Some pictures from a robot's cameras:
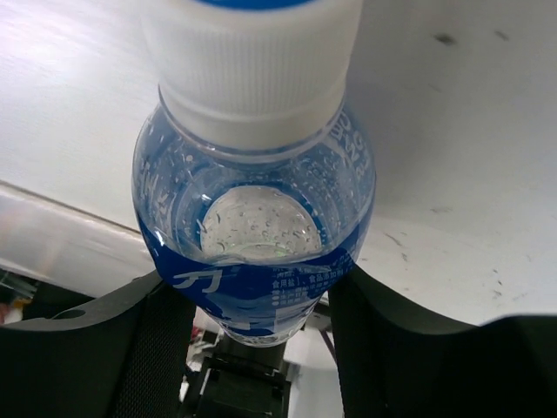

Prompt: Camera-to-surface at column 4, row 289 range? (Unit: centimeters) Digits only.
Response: 86.0

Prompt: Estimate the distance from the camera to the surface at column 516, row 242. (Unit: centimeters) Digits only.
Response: 15.7

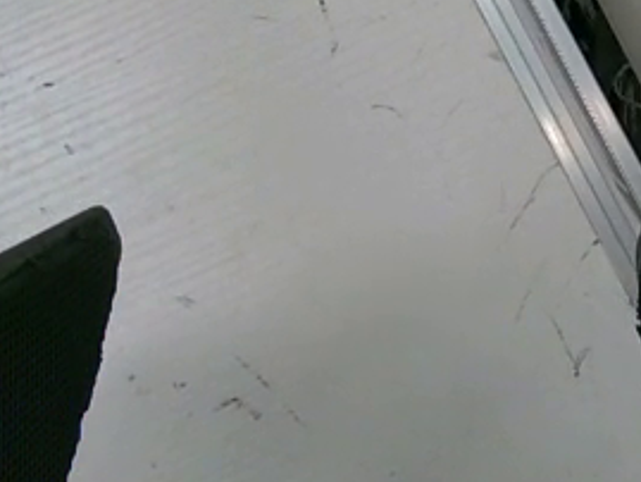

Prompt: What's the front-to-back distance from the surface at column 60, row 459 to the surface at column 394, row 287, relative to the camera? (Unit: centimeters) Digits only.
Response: 20.2

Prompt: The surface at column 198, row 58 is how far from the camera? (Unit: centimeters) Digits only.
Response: 33.8

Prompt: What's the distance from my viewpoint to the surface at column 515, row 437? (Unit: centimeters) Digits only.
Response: 33.6

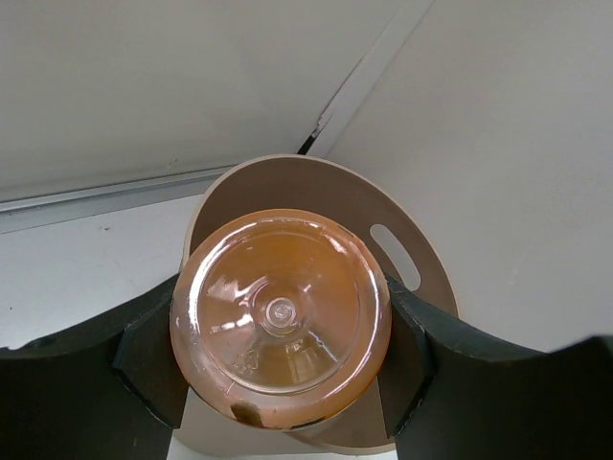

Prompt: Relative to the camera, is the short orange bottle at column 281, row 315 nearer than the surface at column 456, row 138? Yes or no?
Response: Yes

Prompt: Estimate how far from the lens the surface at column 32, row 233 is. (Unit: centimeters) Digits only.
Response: 39.3

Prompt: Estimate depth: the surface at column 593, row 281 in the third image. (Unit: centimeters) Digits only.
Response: 42.8

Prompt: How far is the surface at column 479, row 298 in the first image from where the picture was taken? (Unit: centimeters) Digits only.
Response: 22.5

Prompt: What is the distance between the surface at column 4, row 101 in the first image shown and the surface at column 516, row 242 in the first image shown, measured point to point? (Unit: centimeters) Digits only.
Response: 25.3

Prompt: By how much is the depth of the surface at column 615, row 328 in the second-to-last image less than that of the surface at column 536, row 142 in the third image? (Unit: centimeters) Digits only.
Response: 9.3

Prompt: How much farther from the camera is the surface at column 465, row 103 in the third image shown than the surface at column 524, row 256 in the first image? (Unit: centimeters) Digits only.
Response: 32.5

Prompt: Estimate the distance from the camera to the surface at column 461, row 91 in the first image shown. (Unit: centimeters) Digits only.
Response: 9.7

